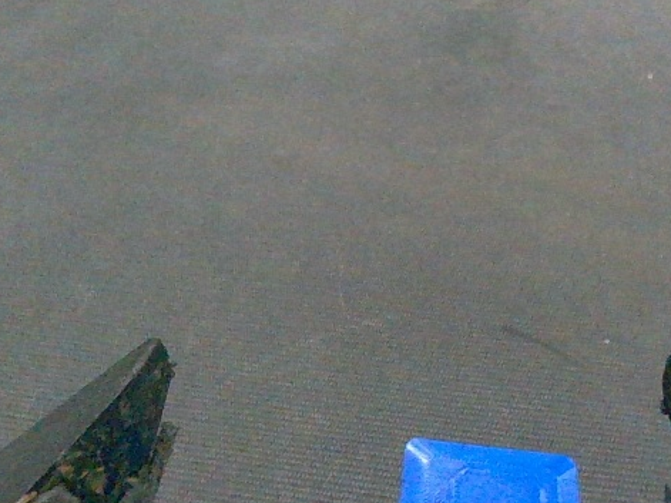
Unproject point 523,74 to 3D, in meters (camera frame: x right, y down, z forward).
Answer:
(0.140, -0.132, 0.419)

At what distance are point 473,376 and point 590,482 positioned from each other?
6.1 centimetres

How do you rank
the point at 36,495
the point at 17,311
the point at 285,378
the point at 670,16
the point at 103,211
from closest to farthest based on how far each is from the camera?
the point at 36,495, the point at 285,378, the point at 17,311, the point at 103,211, the point at 670,16

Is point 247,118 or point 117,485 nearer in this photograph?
point 117,485

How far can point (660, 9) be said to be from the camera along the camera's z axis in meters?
0.482

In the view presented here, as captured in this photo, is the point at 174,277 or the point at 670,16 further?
the point at 670,16

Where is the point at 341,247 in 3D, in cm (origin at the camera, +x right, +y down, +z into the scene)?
(0.3, -0.2, 30.9)

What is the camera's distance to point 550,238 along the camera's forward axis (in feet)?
0.988

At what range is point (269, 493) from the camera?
22.4 centimetres

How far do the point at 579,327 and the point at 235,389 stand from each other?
0.159 meters

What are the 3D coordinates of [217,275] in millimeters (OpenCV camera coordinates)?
(-61, 13, 303)

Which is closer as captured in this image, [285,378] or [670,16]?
[285,378]

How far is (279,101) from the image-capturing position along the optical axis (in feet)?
1.366

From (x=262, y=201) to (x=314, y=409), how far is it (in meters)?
0.139

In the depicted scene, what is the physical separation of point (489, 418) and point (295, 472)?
81mm

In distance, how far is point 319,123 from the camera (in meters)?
0.393

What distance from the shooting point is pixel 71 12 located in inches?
21.92

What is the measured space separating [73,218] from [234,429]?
0.177 meters

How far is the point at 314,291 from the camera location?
0.952 feet

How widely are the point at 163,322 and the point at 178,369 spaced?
0.030 meters

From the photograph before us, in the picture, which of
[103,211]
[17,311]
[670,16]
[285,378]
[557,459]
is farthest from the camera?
[670,16]

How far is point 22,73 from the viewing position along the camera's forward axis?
477mm

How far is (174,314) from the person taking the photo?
0.945 ft
